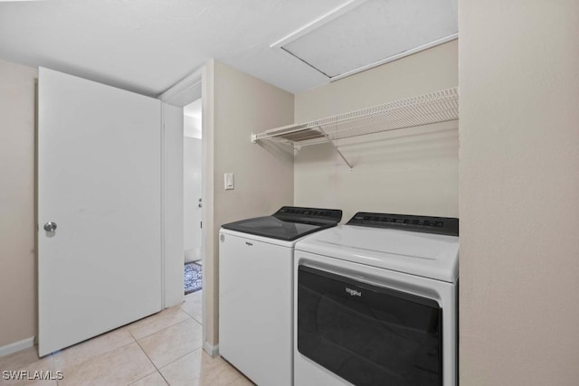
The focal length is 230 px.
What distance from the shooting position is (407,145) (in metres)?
1.59

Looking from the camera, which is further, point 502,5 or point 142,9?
point 142,9

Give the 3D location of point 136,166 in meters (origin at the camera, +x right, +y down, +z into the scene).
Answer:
(-1.35, -0.23, 2.03)

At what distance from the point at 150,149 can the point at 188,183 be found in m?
1.37

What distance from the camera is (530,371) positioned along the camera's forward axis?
0.61 meters

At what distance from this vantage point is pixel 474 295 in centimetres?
68

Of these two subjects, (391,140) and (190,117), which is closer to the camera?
(391,140)

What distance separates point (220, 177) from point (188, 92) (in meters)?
0.94

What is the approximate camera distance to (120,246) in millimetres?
1953

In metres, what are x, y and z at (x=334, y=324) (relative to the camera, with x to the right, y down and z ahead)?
(0.20, 0.59, 1.03)

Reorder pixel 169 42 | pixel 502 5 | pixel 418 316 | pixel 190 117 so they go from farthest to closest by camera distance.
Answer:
pixel 190 117
pixel 169 42
pixel 418 316
pixel 502 5

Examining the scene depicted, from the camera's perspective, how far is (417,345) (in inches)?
31.9

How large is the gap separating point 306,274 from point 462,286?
0.62 m

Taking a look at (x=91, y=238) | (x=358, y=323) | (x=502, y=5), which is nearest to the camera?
(x=502, y=5)

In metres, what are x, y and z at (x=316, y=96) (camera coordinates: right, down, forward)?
(0.25, -0.89, 2.12)

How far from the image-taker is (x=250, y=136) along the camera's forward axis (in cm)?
189

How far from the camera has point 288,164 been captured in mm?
2205

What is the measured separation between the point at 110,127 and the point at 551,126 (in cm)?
252

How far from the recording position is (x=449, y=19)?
1.24 metres

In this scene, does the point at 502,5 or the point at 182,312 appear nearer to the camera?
the point at 502,5

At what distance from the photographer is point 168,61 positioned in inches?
65.6

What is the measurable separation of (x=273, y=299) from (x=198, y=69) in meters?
1.75

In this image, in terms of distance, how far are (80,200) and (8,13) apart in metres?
1.14
